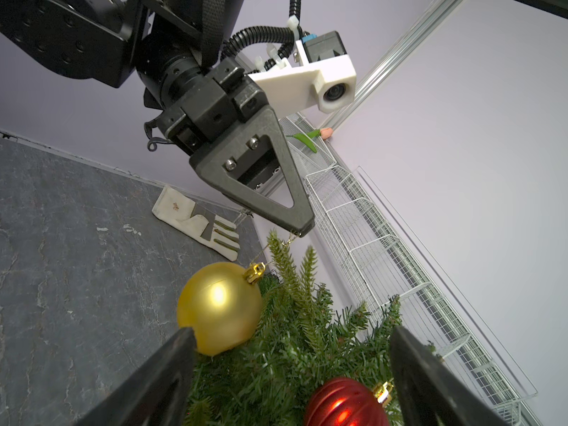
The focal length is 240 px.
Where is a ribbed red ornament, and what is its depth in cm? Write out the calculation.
Position in the image: (344, 404)
Edges: (309, 401), (377, 401)
Apparent size = 377 - 309 = 68 px
Real size: about 4.6 cm
Distance from the camera = focal length * real size / apparent size = 240 * 4.6 / 68 = 16.2 cm
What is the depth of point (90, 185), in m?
0.519
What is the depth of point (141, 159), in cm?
63.2
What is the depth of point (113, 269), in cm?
44.6
